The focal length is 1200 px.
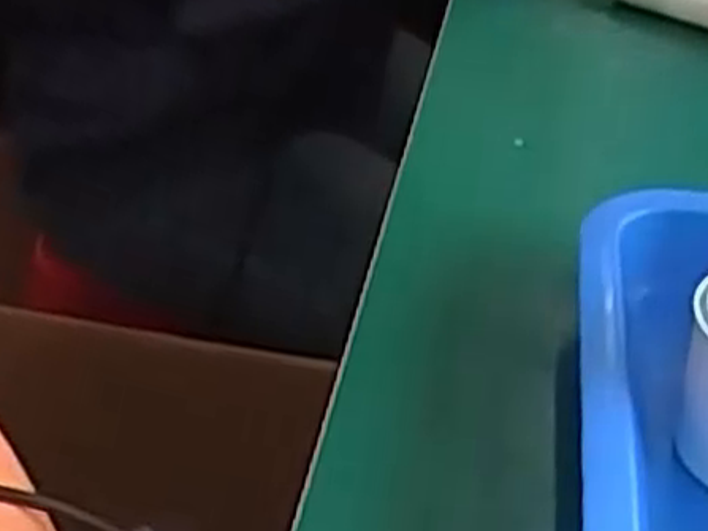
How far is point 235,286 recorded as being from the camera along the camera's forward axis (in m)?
0.90

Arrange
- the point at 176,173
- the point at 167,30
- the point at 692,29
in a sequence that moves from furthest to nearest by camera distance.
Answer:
1. the point at 176,173
2. the point at 167,30
3. the point at 692,29

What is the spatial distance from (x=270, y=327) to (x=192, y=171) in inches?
5.19

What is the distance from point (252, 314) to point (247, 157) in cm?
12.7

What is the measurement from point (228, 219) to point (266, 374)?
0.381 feet

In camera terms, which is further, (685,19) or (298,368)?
(298,368)

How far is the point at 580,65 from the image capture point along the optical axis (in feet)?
2.19

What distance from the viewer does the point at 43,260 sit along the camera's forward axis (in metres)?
1.06

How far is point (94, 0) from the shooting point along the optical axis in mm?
845

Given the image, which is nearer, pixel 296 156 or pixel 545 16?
pixel 545 16

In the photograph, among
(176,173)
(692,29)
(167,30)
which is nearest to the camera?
(692,29)

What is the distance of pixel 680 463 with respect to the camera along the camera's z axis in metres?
0.36

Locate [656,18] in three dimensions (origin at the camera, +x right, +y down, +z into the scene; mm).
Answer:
(166, -137, 646)

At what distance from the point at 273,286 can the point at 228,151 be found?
0.10 m

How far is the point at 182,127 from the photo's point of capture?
87.6cm

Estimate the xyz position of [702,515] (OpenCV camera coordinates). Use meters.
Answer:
(0.105, 0.076, 0.358)

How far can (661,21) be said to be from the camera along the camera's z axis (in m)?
0.65

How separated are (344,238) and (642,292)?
1.500ft

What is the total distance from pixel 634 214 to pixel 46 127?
0.58 metres

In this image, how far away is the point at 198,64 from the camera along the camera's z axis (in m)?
0.82

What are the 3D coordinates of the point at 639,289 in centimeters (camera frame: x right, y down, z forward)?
(10.2, 0.9, 42.5)

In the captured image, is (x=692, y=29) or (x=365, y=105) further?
(x=365, y=105)

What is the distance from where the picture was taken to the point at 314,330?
35.75 inches
